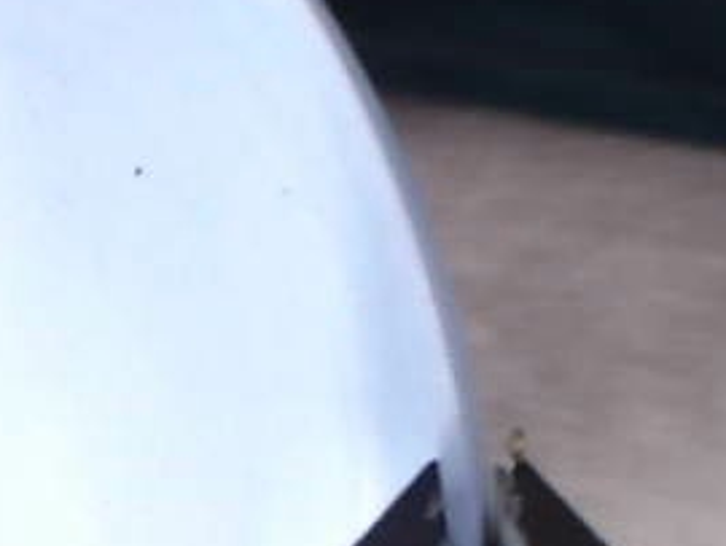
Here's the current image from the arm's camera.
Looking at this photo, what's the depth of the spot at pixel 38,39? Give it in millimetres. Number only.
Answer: 165
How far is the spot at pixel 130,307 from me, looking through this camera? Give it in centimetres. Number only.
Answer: 17.0
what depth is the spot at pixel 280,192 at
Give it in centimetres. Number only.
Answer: 14.8
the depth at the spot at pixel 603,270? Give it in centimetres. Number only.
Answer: 24.6
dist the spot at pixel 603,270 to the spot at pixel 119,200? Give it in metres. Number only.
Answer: 0.114
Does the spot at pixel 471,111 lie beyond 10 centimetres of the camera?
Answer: yes
